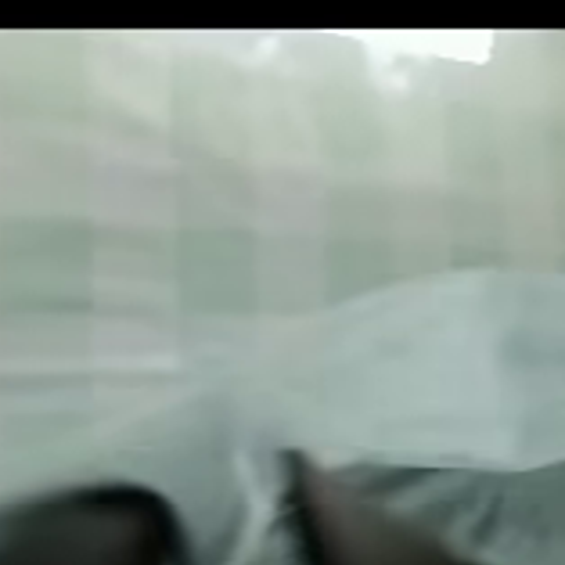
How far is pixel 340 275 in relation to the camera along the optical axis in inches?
16.70

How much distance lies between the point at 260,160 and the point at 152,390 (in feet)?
0.408

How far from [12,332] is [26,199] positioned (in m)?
0.056

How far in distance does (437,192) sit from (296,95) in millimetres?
93

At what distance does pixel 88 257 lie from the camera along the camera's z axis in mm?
361

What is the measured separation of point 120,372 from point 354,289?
0.423 feet

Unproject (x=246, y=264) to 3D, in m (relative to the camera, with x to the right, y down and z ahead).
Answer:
(-0.017, -0.008, 0.399)

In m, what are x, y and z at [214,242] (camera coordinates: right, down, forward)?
(-0.031, -0.018, 0.392)

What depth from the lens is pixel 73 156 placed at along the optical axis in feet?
1.206

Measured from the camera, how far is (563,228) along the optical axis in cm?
51.2

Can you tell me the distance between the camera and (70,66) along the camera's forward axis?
376mm

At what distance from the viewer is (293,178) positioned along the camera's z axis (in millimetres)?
422

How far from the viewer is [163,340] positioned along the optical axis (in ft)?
1.214

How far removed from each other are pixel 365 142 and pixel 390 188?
27mm

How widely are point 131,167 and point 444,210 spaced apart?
176 mm

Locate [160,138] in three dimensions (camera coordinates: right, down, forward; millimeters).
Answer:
(-55, -64, 390)

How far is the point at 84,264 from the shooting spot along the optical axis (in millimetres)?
359

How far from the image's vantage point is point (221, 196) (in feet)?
1.312
